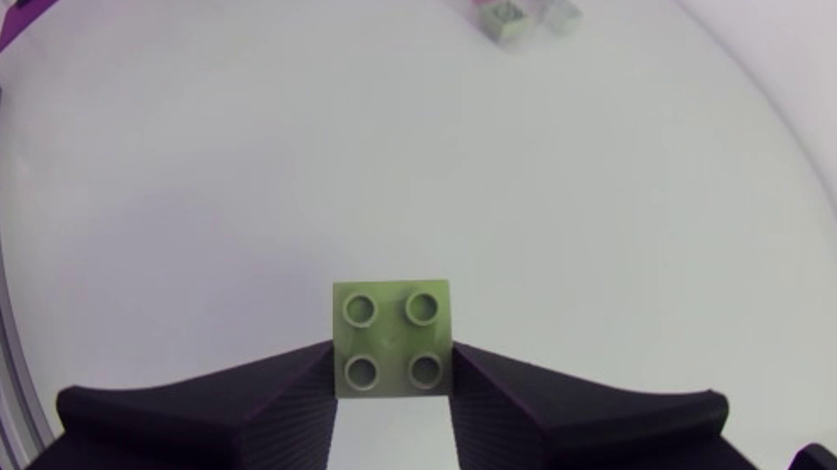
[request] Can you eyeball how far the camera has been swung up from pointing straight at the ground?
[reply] 22 deg
